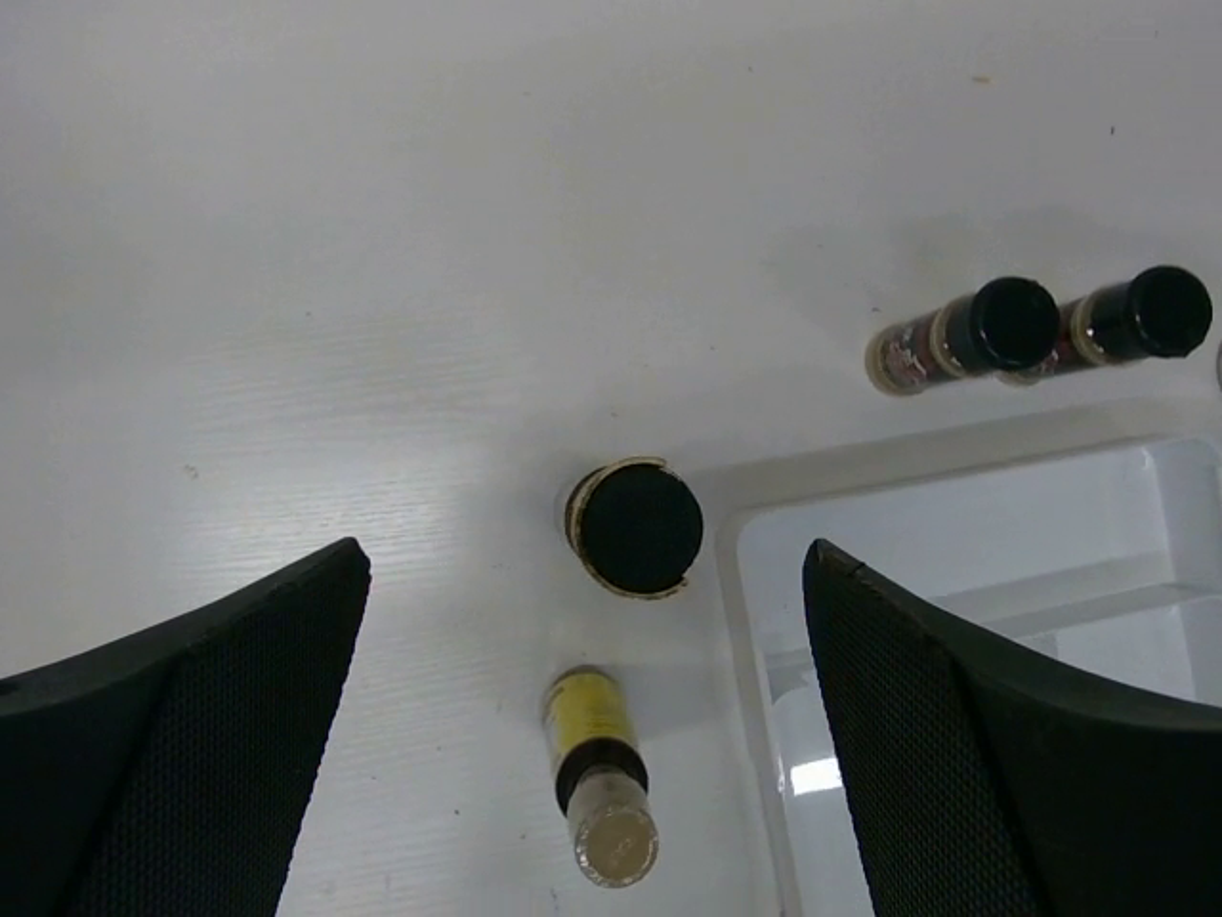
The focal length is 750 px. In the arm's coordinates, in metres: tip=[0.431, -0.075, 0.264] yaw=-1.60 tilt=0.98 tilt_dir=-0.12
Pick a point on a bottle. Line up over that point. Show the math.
Bottle: pixel (999, 329)
Spot straight below the gripper: (541, 539)
Gap right in the picture ~ 0.186 m
Gap up in the picture ~ 0.088 m
Picture right, in the arm's axes = (cos(yaw), sin(yaw)) = (cos(-1.60), sin(-1.60)) = (-0.029, -1.000)
Picture up, in the arm's axes = (-sin(yaw), cos(yaw)) = (1.000, -0.029)
Move = gap right * picture right + gap up * picture up = 0.186 * (-0.029, -1.000) + 0.088 * (1.000, -0.029) = (0.083, -0.189) m
Target = tip + move = (0.431, -0.075) + (0.083, -0.189) = (0.514, -0.264) m
Length of the move = sqrt(0.083**2 + (-0.189)**2) = 0.206 m
Already lined up (within 0.02 m)? 0.206 >= 0.02, so no
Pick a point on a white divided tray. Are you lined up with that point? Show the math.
White divided tray: pixel (1083, 554)
Spot straight below the gripper: (541, 539)
Gap right in the picture ~ 0.306 m
Gap up in the picture ~ -0.009 m
Picture right, in the arm's axes = (cos(yaw), sin(yaw)) = (cos(-1.60), sin(-1.60)) = (-0.029, -1.000)
Picture up, in the arm's axes = (-sin(yaw), cos(yaw)) = (1.000, -0.029)
Move = gap right * picture right + gap up * picture up = 0.306 * (-0.029, -1.000) + (-0.009) * (1.000, -0.029) = (-0.018, -0.306) m
Target = tip + move = (0.431, -0.075) + (-0.018, -0.306) = (0.413, -0.381) m
Length of the move = sqrt((-0.018)**2 + (-0.306)**2) = 0.307 m
Lined up (within 0.02 m)? 0.307 >= 0.02, so no
